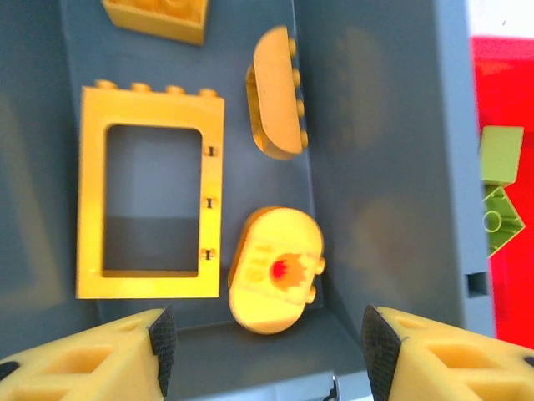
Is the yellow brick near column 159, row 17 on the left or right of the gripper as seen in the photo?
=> left
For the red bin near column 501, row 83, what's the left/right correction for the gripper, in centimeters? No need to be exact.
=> right: 11 centimeters
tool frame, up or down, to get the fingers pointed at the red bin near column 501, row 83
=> up
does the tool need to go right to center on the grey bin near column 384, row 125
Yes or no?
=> yes
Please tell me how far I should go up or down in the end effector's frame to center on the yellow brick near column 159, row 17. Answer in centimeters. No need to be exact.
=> up: 8 centimeters
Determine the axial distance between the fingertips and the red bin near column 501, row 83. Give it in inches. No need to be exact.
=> approximately 4 inches
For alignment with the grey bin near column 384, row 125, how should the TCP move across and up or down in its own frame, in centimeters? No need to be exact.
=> right: 4 centimeters, up: 4 centimeters
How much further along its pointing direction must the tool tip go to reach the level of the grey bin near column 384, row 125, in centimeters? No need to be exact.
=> approximately 5 centimeters
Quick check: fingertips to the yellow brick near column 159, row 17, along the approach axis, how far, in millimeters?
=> approximately 119 millimeters
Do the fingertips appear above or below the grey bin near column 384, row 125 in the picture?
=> below
